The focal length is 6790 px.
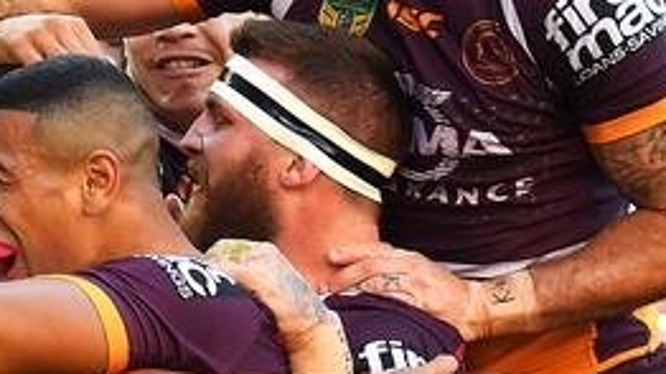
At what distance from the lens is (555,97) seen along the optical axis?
15087 mm

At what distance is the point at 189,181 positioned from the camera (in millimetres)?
15490

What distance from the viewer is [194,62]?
54.8ft

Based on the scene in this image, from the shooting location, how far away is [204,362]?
1353 cm

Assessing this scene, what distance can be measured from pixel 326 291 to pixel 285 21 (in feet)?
2.62

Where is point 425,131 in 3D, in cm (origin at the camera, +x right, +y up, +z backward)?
(21, 13, -1534)

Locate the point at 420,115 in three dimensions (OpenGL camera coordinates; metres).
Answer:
(0.20, 0.16, -15.31)

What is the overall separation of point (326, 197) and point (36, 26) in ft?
2.47

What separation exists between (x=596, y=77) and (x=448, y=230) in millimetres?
978

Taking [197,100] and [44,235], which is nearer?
[44,235]

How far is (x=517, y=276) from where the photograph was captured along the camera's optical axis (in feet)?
50.4

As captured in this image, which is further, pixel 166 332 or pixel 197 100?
pixel 197 100

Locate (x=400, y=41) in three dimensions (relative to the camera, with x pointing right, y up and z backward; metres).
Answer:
(0.15, 0.32, -15.22)

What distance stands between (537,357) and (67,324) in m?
2.79

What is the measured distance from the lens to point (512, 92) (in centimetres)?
1509

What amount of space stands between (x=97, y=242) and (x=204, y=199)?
1163 mm

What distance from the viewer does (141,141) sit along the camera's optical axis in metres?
14.0

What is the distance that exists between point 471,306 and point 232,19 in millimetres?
1799

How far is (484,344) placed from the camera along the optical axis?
1566cm

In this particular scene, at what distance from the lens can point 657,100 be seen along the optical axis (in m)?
14.8
